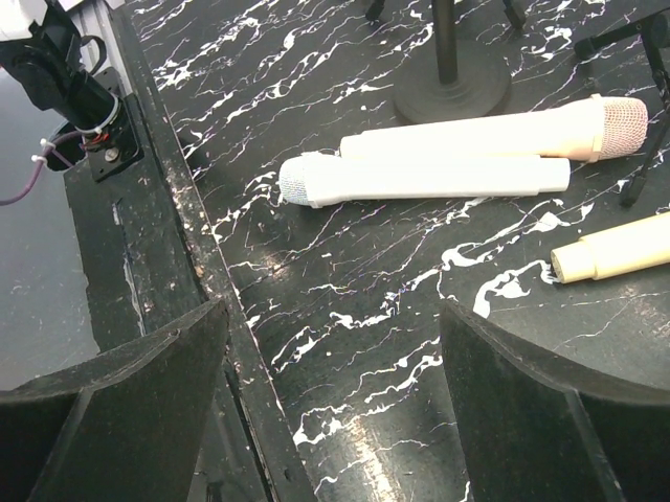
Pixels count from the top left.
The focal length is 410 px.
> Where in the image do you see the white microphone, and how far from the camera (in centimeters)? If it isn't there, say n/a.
(429, 178), 33 cm
